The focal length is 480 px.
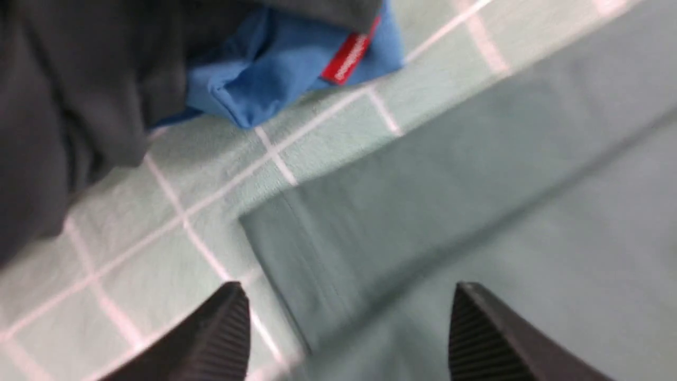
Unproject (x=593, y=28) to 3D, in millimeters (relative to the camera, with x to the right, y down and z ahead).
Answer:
(98, -65, 186)

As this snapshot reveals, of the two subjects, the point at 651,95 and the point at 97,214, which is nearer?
the point at 651,95

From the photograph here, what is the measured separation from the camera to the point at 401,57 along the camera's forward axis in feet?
0.639

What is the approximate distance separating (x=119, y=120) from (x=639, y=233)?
192 millimetres

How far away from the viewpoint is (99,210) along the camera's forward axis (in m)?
0.213

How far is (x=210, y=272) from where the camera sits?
207mm

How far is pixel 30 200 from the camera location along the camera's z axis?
0.164m

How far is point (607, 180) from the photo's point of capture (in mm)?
182

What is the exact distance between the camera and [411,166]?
196 millimetres

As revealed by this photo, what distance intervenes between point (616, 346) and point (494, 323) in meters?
0.122

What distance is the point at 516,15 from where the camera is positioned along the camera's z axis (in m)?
0.190

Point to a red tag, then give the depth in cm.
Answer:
(347, 59), 19.1 cm

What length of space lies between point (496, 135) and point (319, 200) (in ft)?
0.250

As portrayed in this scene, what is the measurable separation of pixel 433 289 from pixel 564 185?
6.5 centimetres

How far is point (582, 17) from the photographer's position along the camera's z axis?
18.7cm

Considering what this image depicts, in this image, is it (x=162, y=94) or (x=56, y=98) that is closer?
(x=56, y=98)

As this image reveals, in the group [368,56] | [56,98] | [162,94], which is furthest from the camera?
[368,56]

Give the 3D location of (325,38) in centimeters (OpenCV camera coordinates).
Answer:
(-0.6, -6.1, 18.6)
